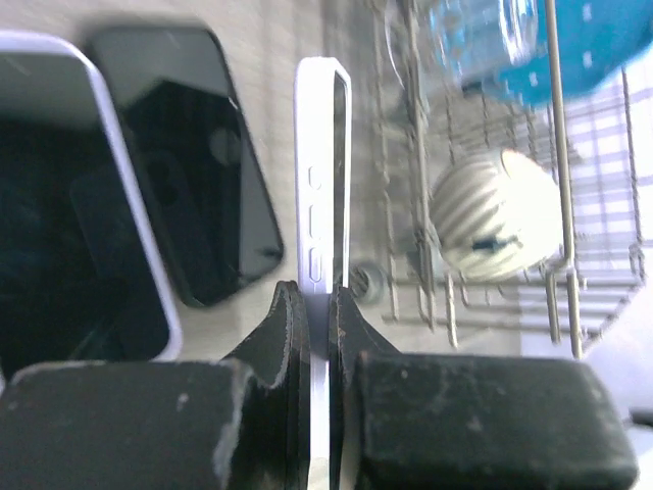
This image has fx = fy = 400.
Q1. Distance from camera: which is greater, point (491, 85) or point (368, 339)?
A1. point (491, 85)

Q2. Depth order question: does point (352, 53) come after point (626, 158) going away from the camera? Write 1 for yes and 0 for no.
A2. 0

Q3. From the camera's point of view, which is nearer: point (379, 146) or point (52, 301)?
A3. point (52, 301)

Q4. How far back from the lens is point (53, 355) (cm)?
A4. 16.0 centimetres

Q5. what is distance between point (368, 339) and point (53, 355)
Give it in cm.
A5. 13.9 centimetres

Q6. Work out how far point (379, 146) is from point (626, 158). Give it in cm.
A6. 47.4 centimetres

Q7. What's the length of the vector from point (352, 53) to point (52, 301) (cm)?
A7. 29.5 centimetres

